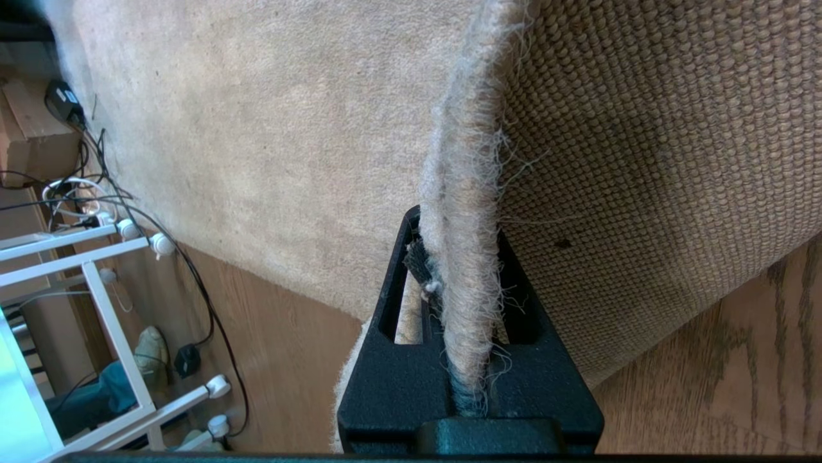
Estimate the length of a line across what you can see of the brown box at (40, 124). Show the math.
True span ≈ 29.4 cm
Opposite edges: (40, 81), (40, 179)
Span in the image = 179 - 81 = 98 px
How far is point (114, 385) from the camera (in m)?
1.241
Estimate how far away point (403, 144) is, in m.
0.392
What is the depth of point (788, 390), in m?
0.265
